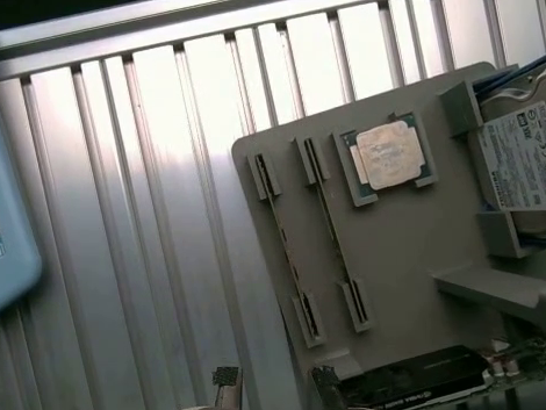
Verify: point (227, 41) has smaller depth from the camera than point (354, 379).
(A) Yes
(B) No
B

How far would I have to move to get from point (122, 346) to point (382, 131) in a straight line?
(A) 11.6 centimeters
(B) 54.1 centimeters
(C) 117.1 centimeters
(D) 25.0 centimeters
D

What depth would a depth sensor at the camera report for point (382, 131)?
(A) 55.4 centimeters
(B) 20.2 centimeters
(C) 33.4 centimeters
C

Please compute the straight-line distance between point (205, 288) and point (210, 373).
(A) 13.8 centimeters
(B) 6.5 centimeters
B

